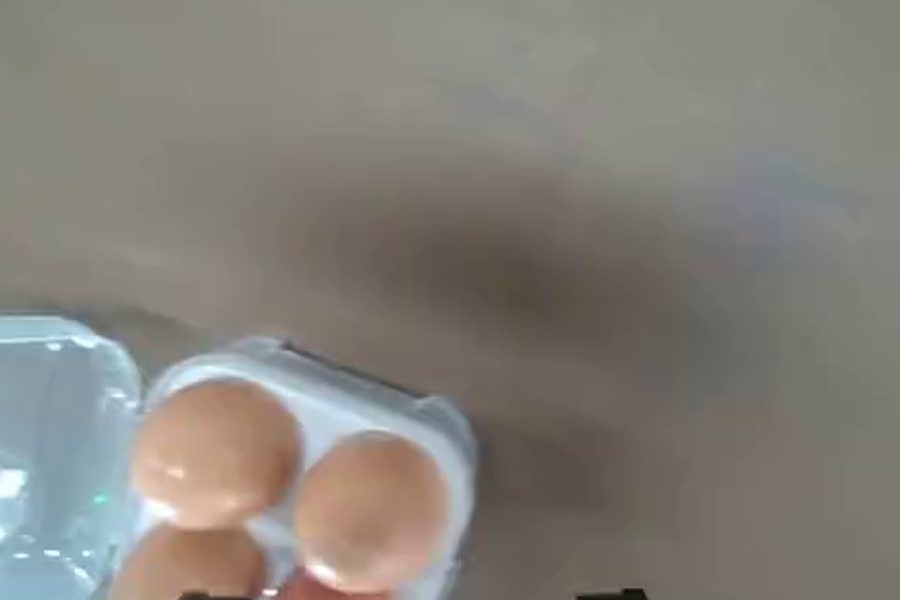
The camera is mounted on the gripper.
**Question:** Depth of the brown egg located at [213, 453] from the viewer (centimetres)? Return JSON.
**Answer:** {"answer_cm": 19.8}

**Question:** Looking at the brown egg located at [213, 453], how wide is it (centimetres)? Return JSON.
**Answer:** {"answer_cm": 4.4}

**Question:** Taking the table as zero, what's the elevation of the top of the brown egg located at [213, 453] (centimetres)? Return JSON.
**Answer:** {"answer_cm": 6.3}

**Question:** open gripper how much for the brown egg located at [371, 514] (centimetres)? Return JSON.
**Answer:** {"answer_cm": 4.4}

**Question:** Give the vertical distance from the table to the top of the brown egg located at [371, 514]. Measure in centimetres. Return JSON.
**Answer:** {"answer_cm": 5.1}

